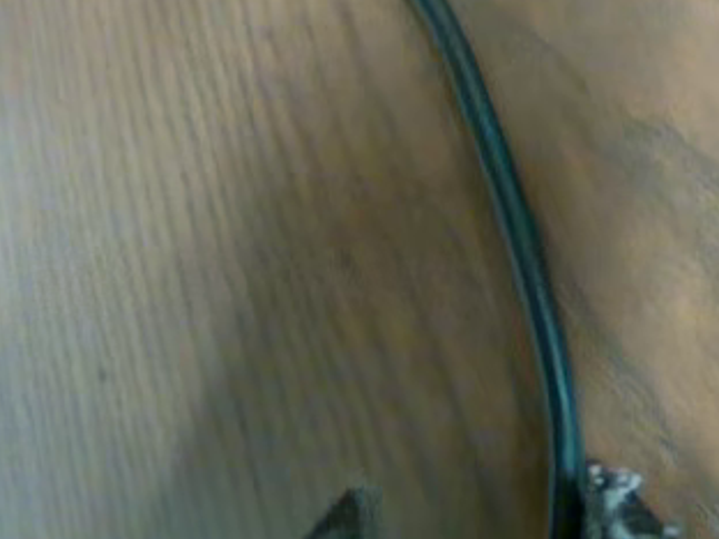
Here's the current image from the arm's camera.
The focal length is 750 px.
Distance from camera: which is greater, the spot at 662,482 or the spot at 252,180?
the spot at 252,180
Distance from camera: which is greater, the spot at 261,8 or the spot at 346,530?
the spot at 261,8
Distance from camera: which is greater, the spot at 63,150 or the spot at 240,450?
the spot at 63,150
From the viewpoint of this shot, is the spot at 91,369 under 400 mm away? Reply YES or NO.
YES
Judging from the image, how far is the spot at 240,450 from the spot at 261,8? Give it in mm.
approx. 79 mm
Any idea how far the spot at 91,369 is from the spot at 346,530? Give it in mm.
approx. 90 mm
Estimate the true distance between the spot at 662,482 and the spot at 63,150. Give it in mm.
approx. 140 mm
